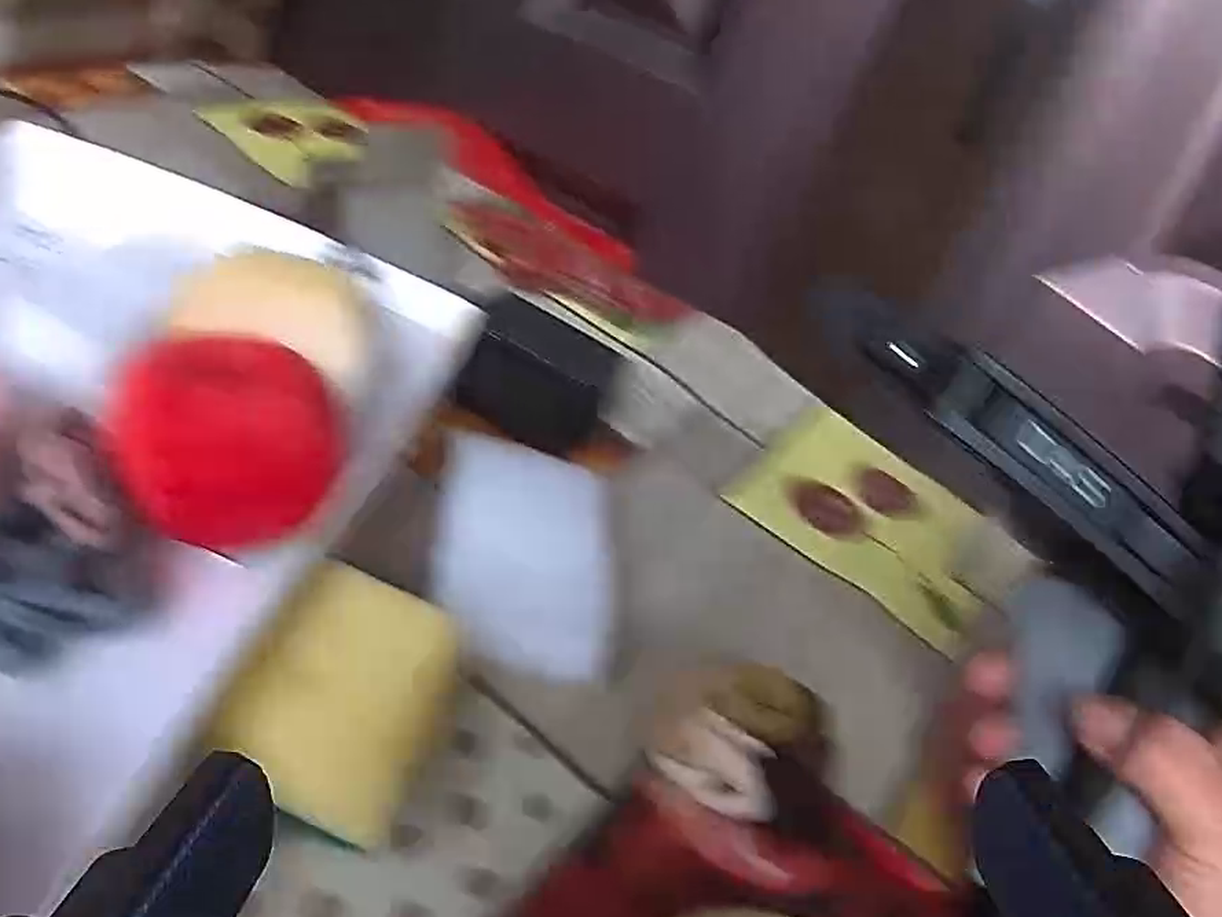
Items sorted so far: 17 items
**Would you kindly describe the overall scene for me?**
The photo is a blurry, tilted view of a cluttered surface covered with a patterned cloth. A round red object and a pale round one are near a white surface on the left, with a yellow block, a white item and a black item close by. A person's hand is visible at the lower right, and the background is a dark purplish brown.

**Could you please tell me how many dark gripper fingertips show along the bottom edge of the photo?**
Two gripper fingertips.

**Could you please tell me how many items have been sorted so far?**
17 items.

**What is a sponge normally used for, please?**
Wiping and cleaning surfaces or dishes.

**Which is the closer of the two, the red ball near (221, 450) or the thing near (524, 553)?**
Checking the red ball near (221, 450) against the thing near (524, 553), the one with less depth is the red ball.

